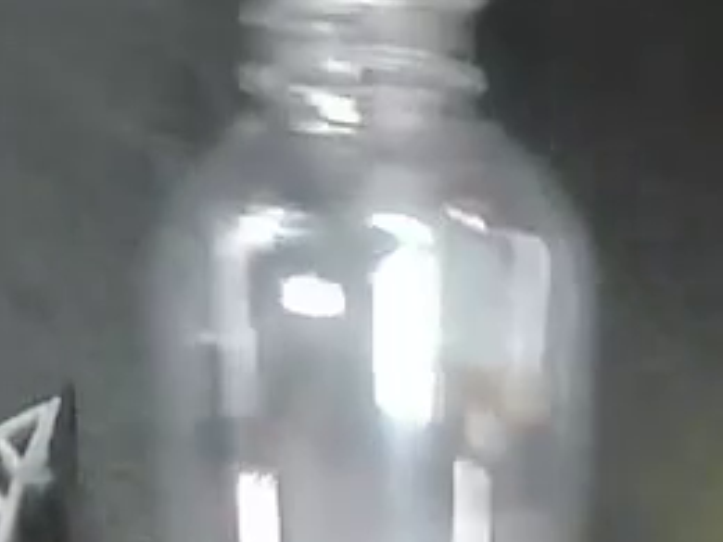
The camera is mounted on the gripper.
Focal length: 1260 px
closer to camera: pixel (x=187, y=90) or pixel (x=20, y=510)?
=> pixel (x=20, y=510)
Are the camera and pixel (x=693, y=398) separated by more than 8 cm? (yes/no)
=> yes
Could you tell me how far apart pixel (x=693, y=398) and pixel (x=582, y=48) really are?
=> around 4.2 cm
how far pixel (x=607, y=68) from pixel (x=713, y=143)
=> around 1.4 cm
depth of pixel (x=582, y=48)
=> around 13.7 cm
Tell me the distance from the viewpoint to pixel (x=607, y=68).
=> around 13.8 cm
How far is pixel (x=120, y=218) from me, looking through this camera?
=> around 14.9 cm
